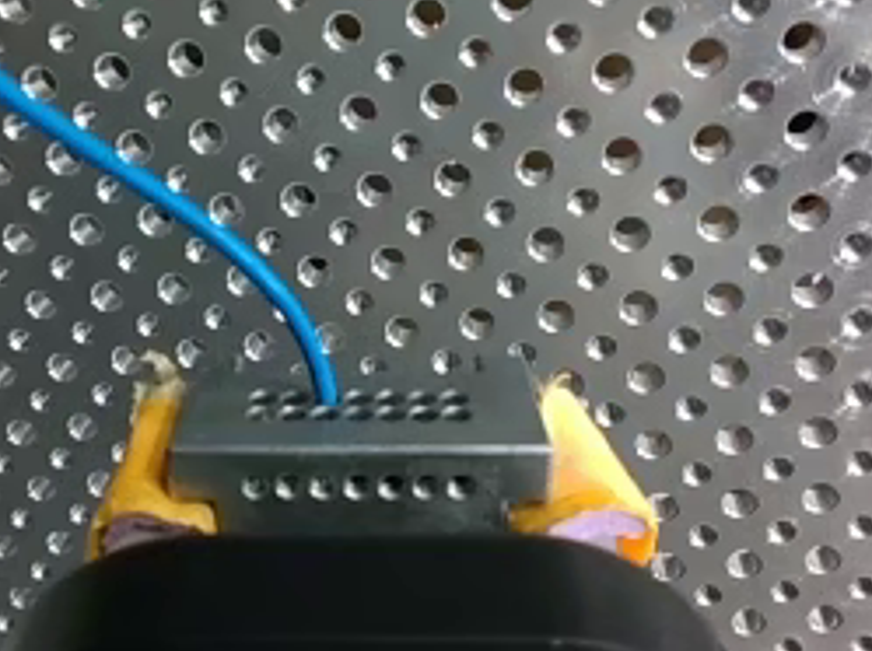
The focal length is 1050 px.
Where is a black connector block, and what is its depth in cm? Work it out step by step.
Pixel: (358, 425)
Opposite edges: (173, 446), (548, 446)
Size in the image = 548 - 173 = 375 px
Real size: about 3.9 cm
Distance from the camera = focal length * real size / size in the image = 1050 * 3.9 / 375 = 10.9 cm
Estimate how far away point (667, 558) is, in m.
0.29
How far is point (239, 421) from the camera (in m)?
0.12
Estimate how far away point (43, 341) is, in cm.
30.0
